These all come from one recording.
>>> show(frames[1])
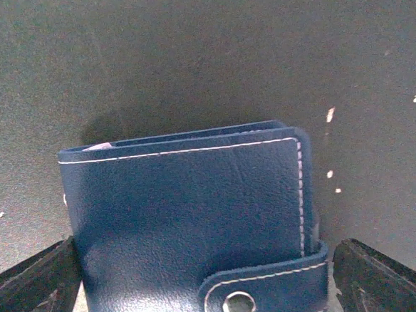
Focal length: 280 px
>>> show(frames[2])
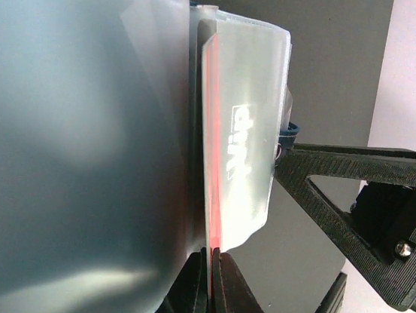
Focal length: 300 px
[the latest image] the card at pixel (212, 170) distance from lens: 10.9 centimetres
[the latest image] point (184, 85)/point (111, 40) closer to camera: point (111, 40)
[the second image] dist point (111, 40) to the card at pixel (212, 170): 5.5 centimetres
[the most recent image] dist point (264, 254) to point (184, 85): 13.5 centimetres
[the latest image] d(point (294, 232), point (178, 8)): 20.4 centimetres
